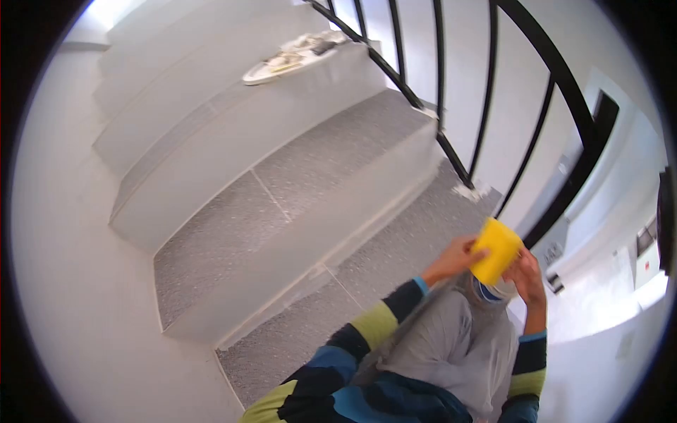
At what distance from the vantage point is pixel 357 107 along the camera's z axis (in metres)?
0.65

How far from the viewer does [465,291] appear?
2.169 feet

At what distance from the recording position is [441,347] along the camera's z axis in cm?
48.3

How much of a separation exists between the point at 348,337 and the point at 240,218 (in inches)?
14.54

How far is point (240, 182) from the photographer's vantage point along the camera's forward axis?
570mm

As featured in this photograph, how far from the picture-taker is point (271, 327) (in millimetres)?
538

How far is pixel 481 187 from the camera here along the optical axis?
24.72 inches

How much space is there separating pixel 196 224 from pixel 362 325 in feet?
1.70

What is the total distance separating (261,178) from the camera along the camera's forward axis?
0.56 m

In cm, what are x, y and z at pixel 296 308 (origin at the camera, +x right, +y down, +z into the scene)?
(-12.7, 24.1, 55.9)

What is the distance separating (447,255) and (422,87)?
1.604ft

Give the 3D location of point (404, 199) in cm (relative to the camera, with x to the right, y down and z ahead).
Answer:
(19.6, -7.0, 66.5)

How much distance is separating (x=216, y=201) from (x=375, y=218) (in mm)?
472

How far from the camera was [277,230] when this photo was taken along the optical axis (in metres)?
0.46

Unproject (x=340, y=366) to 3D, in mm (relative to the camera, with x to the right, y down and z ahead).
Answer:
(-4, 235, 293)

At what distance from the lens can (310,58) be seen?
48.3 centimetres

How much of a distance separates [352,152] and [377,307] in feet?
1.22
